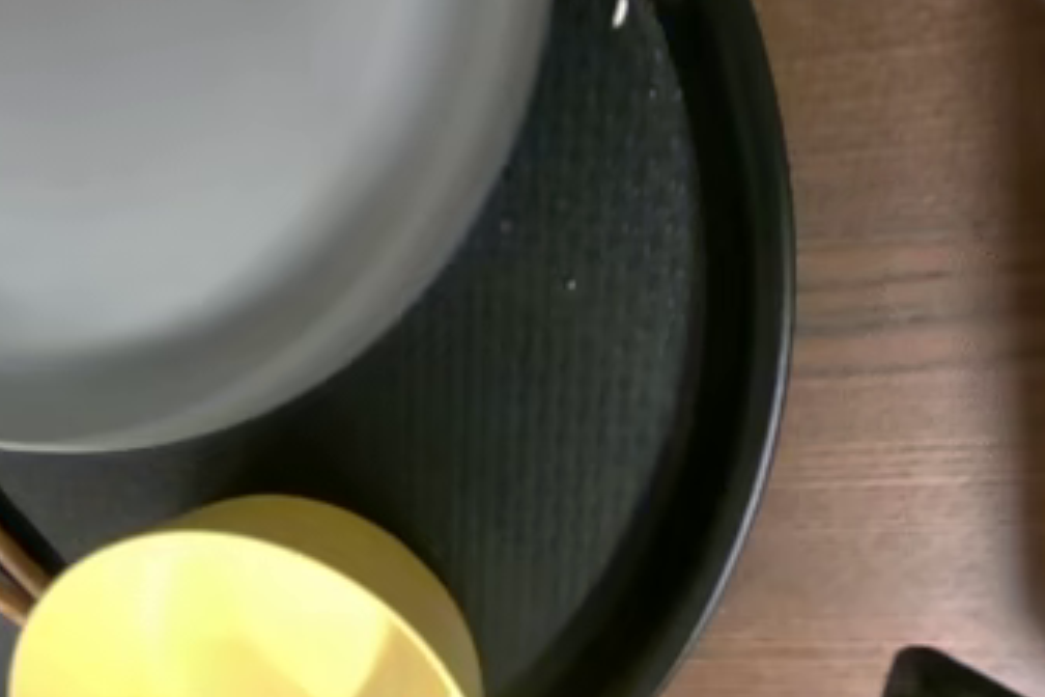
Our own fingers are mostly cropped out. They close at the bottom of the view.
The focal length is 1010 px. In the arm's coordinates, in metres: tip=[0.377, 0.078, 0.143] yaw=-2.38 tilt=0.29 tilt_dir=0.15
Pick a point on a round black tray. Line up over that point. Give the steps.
Round black tray: pixel (542, 434)
Where the gripper would land: (549, 315)
Error right in the image ≈ 0.000 m
Error up in the image ≈ -0.029 m
Image right, in the arm's axes = (cos(yaw), sin(yaw)) = (cos(-2.38), sin(-2.38)) = (-0.724, -0.690)
Image up, in the arm's axes = (-sin(yaw), cos(yaw)) = (0.690, -0.724)
Move = error right × image right + error up × image up = 0.000 × (-0.724, -0.690) + (-0.029) × (0.690, -0.724) = (-0.020, 0.021) m
Goal = tip + move = (0.377, 0.078) + (-0.020, 0.021) = (0.357, 0.099) m
Length of the move = √((-0.020)² + 0.021²) = 0.029 m
Lined up before moving (within 0.02 m)? 0.029 ≥ 0.02, so no
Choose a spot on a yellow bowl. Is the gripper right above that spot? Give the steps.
Yellow bowl: pixel (247, 689)
Where the gripper would land: (549, 315)
Error right in the image ≈ -0.076 m
Error up in the image ≈ -0.107 m
Image right, in the arm's axes = (cos(yaw), sin(yaw)) = (cos(-2.38), sin(-2.38)) = (-0.724, -0.690)
Image up, in the arm's axes = (-sin(yaw), cos(yaw)) = (0.690, -0.724)
Move = error right × image right + error up × image up = -0.076 × (-0.724, -0.690) + (-0.107) × (0.690, -0.724) = (-0.019, 0.130) m
Goal = tip + move = (0.377, 0.078) + (-0.019, 0.130) = (0.358, 0.208) m
Length of the move = √((-0.019)² + 0.130²) = 0.131 m
Lined up (within 0.02 m)? 0.131 ≥ 0.02, so no
